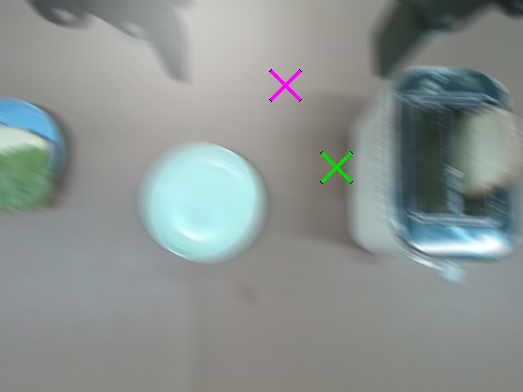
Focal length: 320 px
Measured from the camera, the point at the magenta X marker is 23.5 inches away.
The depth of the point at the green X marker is 22.5 inches.
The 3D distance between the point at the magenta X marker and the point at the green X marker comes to 7.2 inches.
